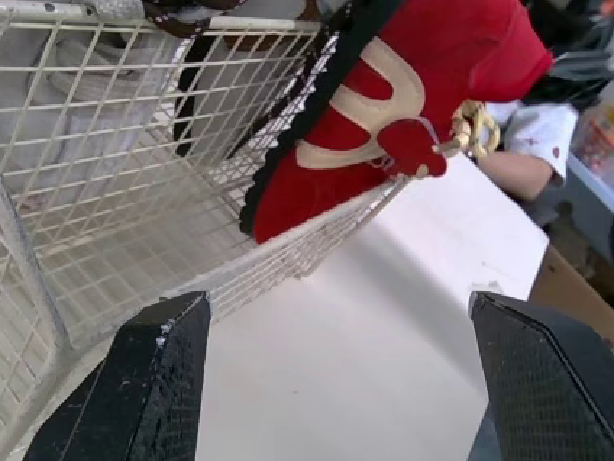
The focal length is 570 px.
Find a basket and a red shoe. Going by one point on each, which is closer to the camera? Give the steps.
Basket: pixel (112, 228), depth ≈ 30.1 cm
Red shoe: pixel (459, 41), depth ≈ 20.8 cm
Comparison: 20.8 < 30.1
Answer: red shoe
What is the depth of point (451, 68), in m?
0.21
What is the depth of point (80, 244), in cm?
28.4
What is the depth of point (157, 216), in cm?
32.9
